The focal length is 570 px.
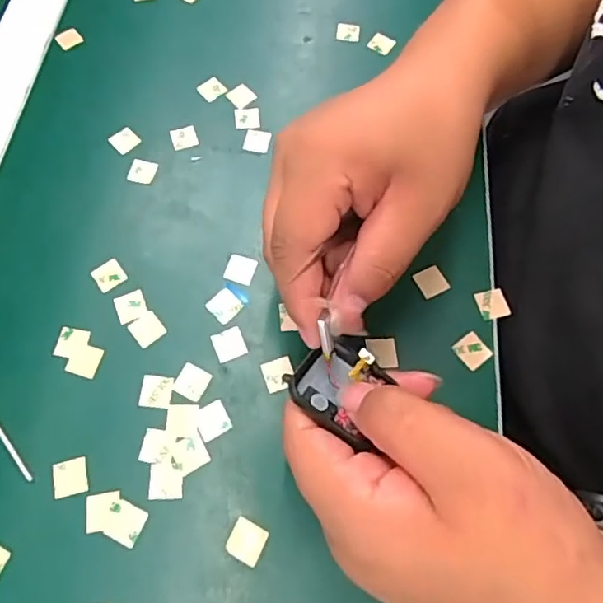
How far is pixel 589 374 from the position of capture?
11.37 inches

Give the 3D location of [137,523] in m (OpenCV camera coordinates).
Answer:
(-0.076, 0.099, 0.277)

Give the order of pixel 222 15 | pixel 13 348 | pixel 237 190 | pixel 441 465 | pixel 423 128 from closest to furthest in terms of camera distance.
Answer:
pixel 441 465 → pixel 423 128 → pixel 13 348 → pixel 237 190 → pixel 222 15

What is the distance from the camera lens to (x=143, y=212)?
0.33m

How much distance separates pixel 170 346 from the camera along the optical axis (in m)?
0.30

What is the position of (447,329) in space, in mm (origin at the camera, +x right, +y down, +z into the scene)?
(77, 12, 317)

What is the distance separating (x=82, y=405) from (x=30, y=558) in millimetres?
68

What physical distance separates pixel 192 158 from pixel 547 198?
0.668ft

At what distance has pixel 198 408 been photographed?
0.30 meters

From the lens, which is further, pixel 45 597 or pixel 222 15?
pixel 222 15

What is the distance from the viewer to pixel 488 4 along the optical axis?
27.5 centimetres

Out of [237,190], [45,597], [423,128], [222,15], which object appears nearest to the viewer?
[423,128]

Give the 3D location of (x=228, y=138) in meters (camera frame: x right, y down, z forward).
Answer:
(-0.047, -0.104, 0.351)

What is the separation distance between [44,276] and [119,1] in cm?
21.7

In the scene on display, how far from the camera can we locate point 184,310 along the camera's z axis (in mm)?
312

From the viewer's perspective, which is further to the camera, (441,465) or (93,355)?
(93,355)

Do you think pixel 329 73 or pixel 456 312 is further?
pixel 329 73

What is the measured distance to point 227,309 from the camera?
31.4cm

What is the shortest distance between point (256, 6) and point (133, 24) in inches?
3.53

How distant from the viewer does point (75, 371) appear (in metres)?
0.30

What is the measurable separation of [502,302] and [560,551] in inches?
5.65

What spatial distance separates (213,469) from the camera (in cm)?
28.8

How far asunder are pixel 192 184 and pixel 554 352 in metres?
0.22
